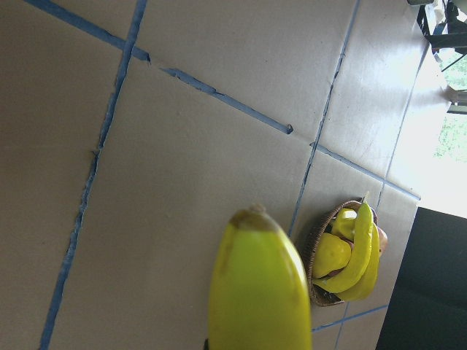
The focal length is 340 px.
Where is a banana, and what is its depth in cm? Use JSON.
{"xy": [258, 293], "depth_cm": 12.7}
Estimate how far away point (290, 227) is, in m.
0.630
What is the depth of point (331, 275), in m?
0.665
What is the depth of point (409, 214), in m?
1.170
